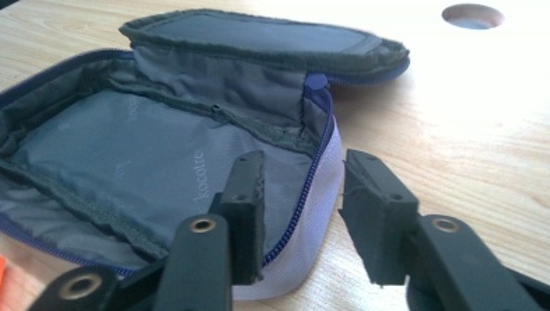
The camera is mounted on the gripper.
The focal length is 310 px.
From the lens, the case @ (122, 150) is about 19.8 cm away.
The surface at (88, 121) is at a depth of 21.7 cm.
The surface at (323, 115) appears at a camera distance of 16.3 cm.
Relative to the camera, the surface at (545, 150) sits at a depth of 16.7 cm.
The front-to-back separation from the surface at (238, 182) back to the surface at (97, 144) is 12.0 cm.
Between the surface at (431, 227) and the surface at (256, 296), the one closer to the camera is the surface at (431, 227).
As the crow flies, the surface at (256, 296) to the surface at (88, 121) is 17.6 cm.
